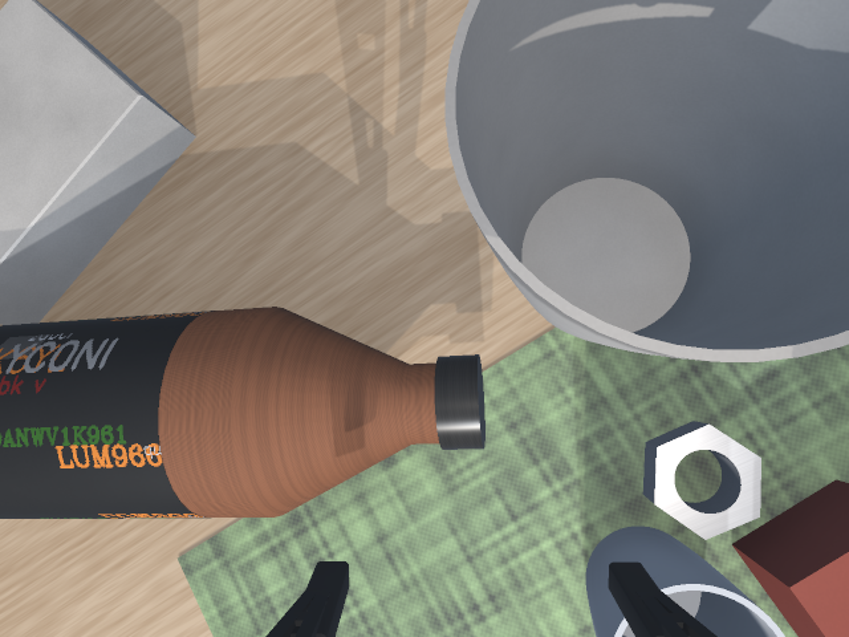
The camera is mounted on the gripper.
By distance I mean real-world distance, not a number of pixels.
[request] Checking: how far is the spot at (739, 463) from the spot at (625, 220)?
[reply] 9.2 cm
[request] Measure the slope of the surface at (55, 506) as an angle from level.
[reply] 52 degrees
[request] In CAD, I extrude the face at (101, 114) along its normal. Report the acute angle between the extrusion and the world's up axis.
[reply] 0 degrees
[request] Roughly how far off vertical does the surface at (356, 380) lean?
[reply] 54 degrees
